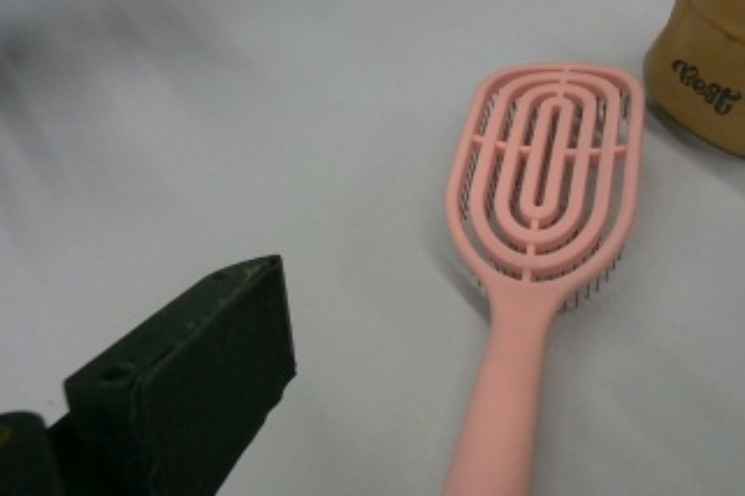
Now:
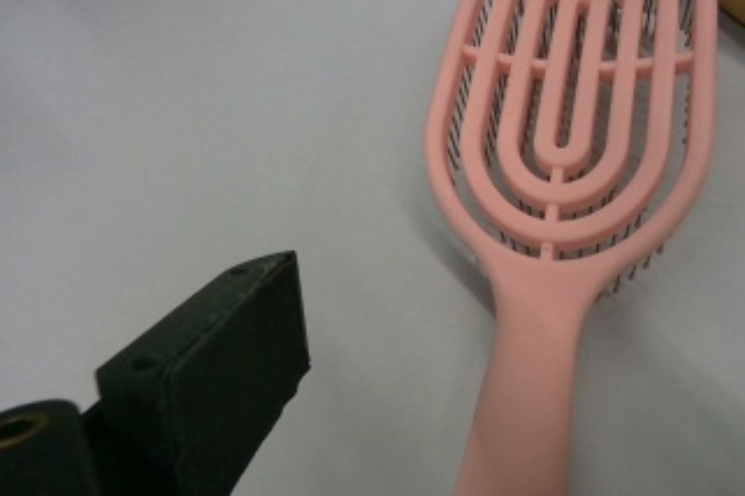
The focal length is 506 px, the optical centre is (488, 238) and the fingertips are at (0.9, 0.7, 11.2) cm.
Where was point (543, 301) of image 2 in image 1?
[523, 311]
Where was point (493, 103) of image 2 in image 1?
[492, 174]
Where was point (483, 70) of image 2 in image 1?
[486, 153]
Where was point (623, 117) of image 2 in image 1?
[579, 186]
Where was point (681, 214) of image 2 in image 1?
[616, 252]
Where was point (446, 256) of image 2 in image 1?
[457, 283]
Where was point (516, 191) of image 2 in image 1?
[507, 235]
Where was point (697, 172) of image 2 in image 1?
[627, 225]
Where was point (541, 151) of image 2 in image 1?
[524, 209]
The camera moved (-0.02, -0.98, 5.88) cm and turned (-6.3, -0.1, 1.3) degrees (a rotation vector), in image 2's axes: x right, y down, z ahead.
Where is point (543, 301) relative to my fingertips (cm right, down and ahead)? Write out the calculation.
Same point in image 1: (523, 311)
Lens distortion: small
Corrected for the turn = (523, 311) rotated by (6.3, 0.1, -1.3) degrees = (525, 254)
Disparity in y = 254 − 301 = -47 px
Pixels from centre = 254 − 238 = 16 px
Depth = (focal length × move down − pixels from centre × move ahead) / disparity = (506 × (-0.98) − 16 × 5.88) / (-47) = (-495.88 − 94.08) / (-47) = -589.96 / (-47) = 12.6 cm
Right of the camera = (x − centre x) × depth / focal length = (543 − 488) × 12.6 / 506 = 1.4 cm
Down from the camera = (y − centre y) × depth / focal length = (301 − 238) × 12.6 / 506 = 1.6 cm
Offset = (right, down, depth) − fingertips = (1.4, 1.6, 12.6) − (0.9, 0.7, 11.2) = (0.5, 0.9, 1.4) cm
If I closed now, would that point be between the fingertips? maybe
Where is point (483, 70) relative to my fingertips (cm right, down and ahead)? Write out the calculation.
Same point in image 1: (486, 153)
Lens distortion: small
Corrected for the turn = (486, 153) rotated by (6.3, 0.1, -1.3) degrees = (484, 95)
Disparity in y = 95 − 70 = 25 px
Pixels from centre = 95 − 238 = -143 px
Depth = (focal length × move down − pixels from centre × move ahead) / disparity = (506 × (-0.98) − (-143) × 5.88) / 25 = (-495.88 − (-840.84)) / 25 = 344.96 / 25 = 13.8 cm
Right of the camera = (x − centre x) × depth / focal length = (483 − 488) × 13.8 / 506 = -0.1 cm
Down from the camera = (y − centre y) × depth / focal length = (70 − 238) × 13.8 / 506 = -4.6 cm
Offset = (right, down, depth) − fingertips = (-0.1, -4.6, 13.8) − (0.9, 0.7, 11.2) = (-1.0, -5.3, 2.6) cm
If I closed now, would that point be between the fingertips? no
